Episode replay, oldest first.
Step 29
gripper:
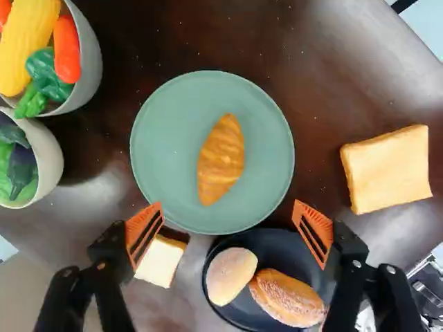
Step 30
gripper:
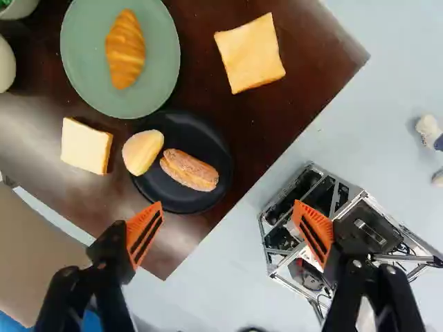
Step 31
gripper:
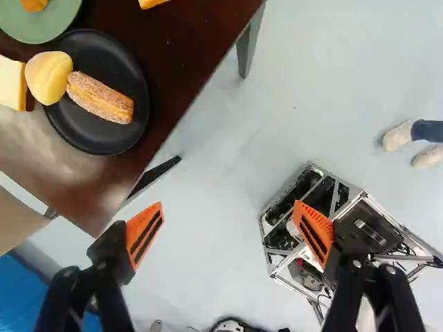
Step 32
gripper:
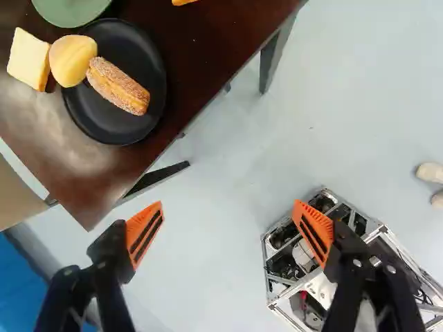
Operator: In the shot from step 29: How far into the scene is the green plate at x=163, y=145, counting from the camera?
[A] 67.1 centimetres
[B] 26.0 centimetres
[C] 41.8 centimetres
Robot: B
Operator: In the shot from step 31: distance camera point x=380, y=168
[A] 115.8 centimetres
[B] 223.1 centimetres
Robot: A
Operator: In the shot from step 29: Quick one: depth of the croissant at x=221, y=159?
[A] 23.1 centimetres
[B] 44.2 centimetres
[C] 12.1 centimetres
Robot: A
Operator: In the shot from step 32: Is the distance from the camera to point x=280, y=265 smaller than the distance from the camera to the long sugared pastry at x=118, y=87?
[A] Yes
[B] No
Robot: B
